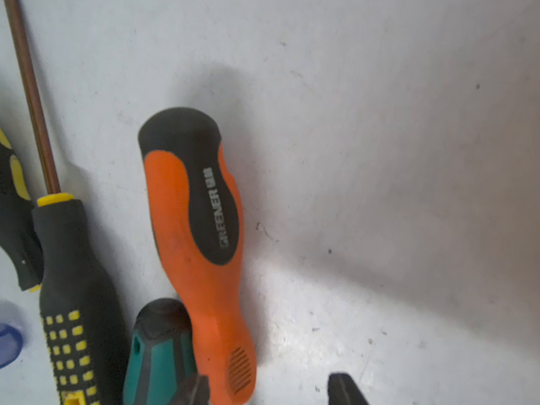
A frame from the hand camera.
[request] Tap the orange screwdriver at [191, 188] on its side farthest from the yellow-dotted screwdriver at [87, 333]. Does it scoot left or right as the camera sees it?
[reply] left
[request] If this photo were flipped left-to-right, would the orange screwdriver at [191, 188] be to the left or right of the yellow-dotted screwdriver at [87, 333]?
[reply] left
